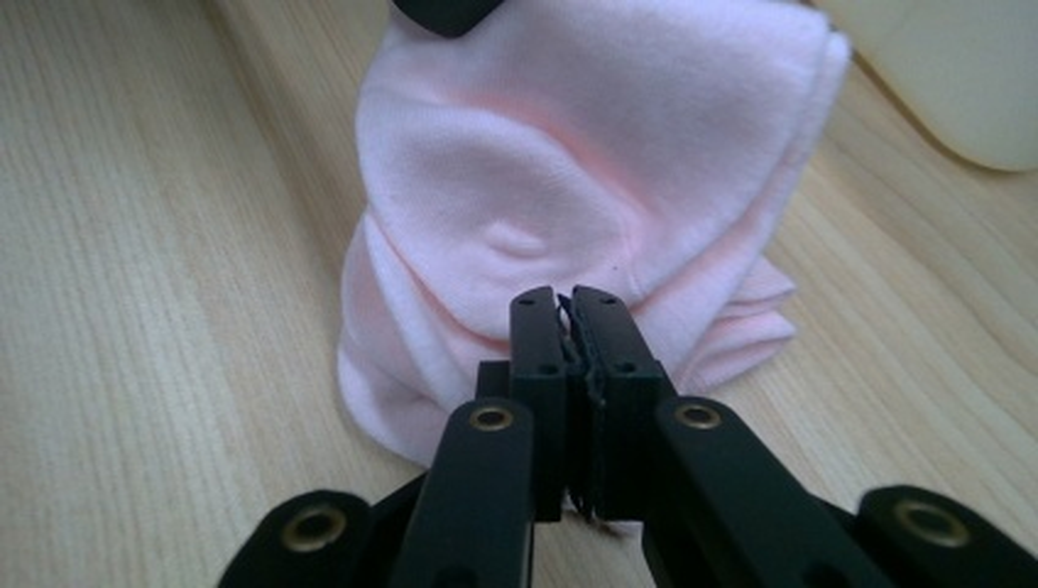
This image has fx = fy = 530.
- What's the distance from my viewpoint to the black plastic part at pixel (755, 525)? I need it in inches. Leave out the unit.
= 2.1
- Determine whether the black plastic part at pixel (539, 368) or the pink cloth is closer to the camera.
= black plastic part
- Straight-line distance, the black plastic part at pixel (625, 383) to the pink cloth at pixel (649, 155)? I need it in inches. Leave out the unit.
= 1.8
